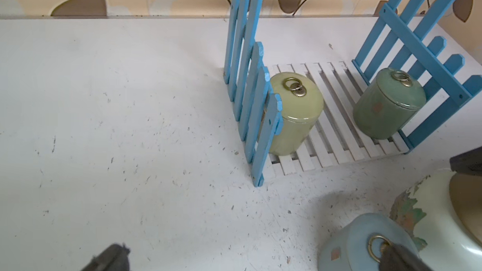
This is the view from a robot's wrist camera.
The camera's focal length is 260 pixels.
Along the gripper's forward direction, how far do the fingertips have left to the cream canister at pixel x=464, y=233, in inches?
5.3 inches
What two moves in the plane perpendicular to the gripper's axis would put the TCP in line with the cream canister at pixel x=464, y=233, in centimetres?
22.5 centimetres right, 15.4 centimetres down
